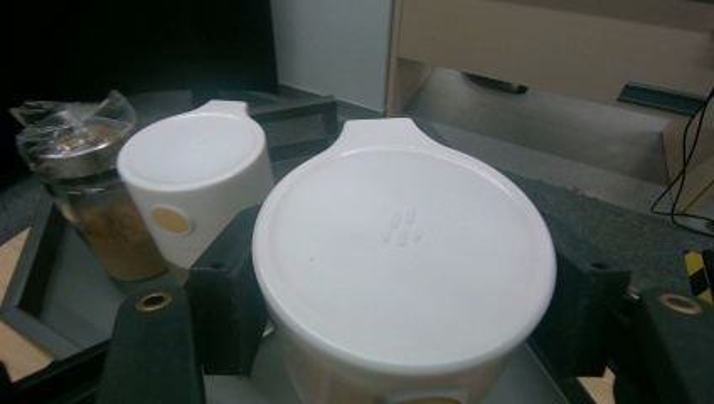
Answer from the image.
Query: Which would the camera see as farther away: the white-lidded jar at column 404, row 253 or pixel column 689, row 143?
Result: Checking the white-lidded jar at column 404, row 253 against pixel column 689, row 143, the farther from the camera turns out to be pixel column 689, row 143.
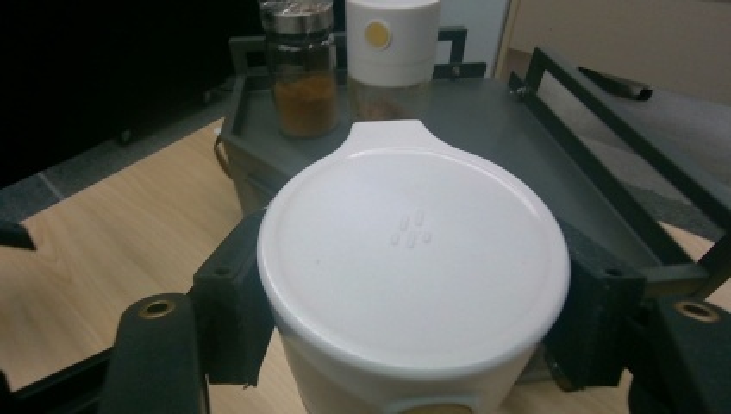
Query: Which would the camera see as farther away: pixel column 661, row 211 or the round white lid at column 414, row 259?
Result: Checking pixel column 661, row 211 against the round white lid at column 414, row 259, the farther from the camera turns out to be pixel column 661, row 211.
